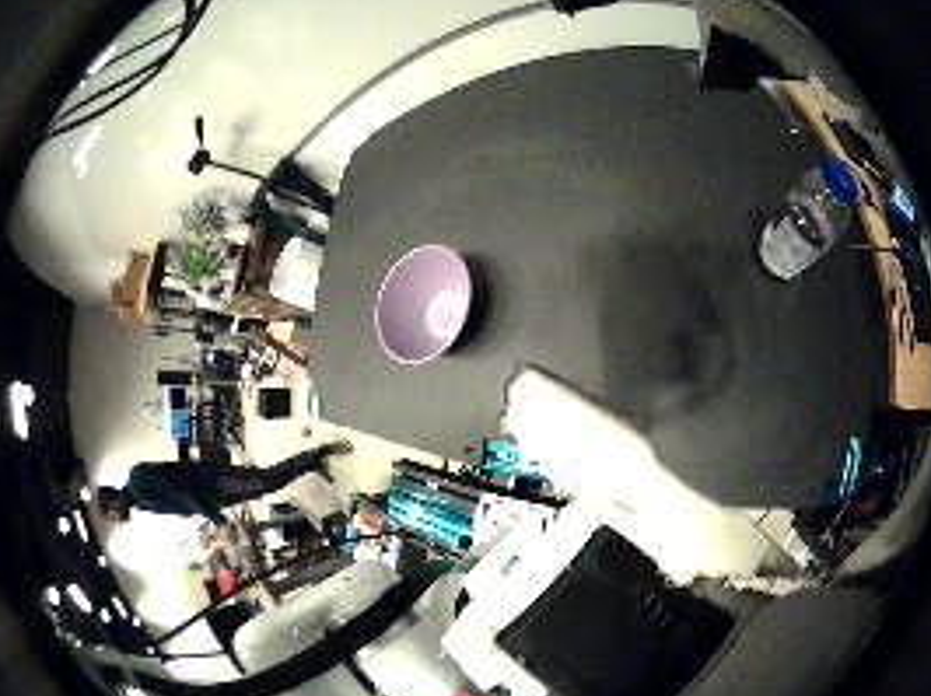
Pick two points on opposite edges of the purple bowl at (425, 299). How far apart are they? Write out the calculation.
Real span ≈ 15.3 cm
Opposite edges: (376, 304), (467, 304)
Span in pixels = 467 - 376 = 91 px
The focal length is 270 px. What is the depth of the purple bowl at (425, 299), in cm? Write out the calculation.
Depth = focal length × real span / span in pixels = 270 × 15.3 / 91 = 45.4 cm
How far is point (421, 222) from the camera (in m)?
0.501
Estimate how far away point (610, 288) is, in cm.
32.1
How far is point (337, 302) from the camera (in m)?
0.631
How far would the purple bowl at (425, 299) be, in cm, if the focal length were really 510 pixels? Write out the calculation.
Depth = focal length × real span / span in pixels = 510 × 15.3 / 91 = 85.7 cm
